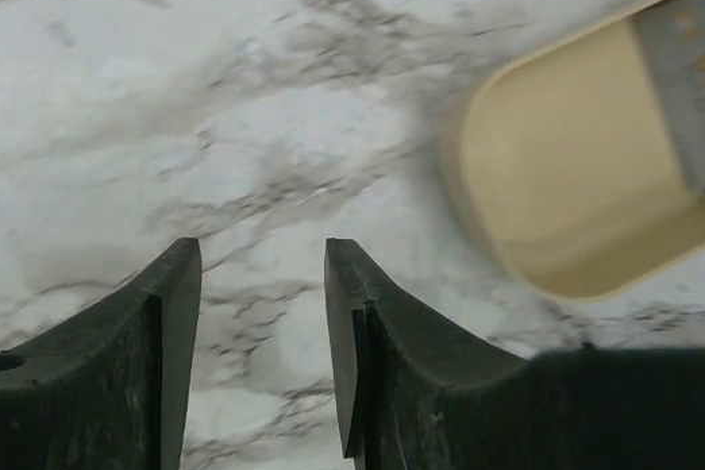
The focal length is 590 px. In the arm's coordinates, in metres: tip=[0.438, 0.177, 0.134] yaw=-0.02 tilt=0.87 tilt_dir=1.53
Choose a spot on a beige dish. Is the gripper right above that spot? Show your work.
Beige dish: at (582, 214)
Where the gripper would land: (267, 217)
Error right in the image ~ 0.145 m
Error up in the image ~ -0.001 m
Image right, in the arm's axes = (cos(yaw), sin(yaw)) = (cos(-0.02), sin(-0.02)) = (1.000, -0.020)
Image up, in the arm's axes = (-sin(yaw), cos(yaw)) = (0.020, 1.000)
Move = error right * image right + error up * image up = 0.145 * (1.000, -0.020) + (-0.001) * (0.020, 1.000) = (0.145, -0.004) m
Goal = tip + move = (0.438, 0.177) + (0.145, -0.004) = (0.583, 0.173) m
Length of the move = sqrt(0.145**2 + (-0.004)**2) = 0.145 m
Lined up (within 0.02 m)? 0.145 >= 0.02, so no
